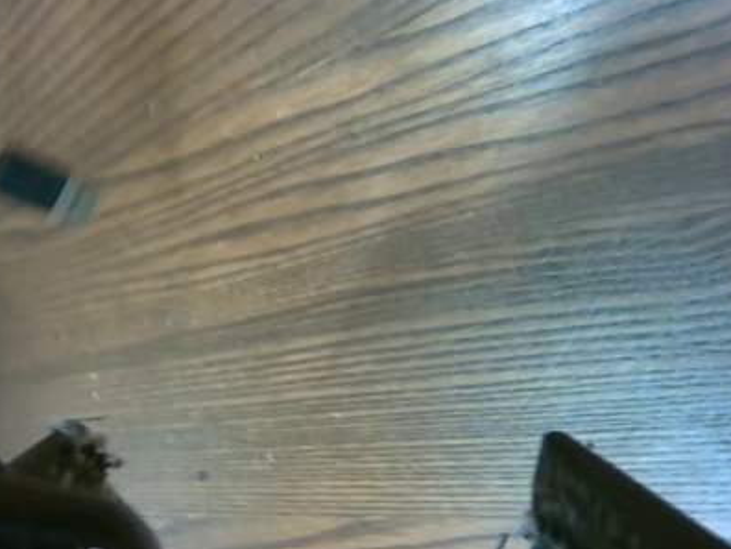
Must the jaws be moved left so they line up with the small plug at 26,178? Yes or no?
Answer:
yes
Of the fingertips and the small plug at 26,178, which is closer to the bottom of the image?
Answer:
the fingertips
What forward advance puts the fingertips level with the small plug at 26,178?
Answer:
0.176 metres
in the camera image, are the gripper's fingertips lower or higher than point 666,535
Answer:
higher
